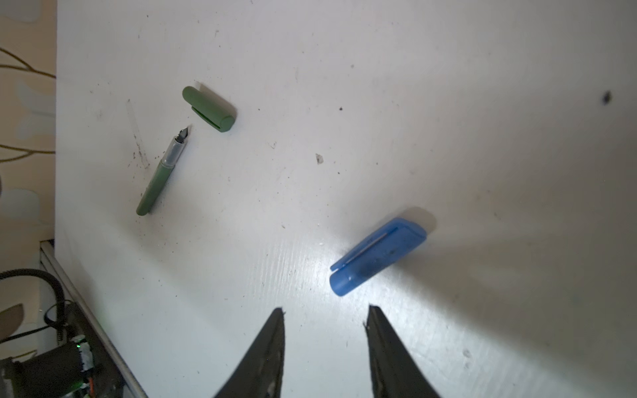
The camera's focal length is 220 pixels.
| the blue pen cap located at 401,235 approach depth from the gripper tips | 3 cm |
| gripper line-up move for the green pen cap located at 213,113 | 8 cm left / 6 cm up |
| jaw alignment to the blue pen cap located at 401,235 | 4 cm right / 2 cm up |
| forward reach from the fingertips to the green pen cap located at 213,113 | 12 cm |
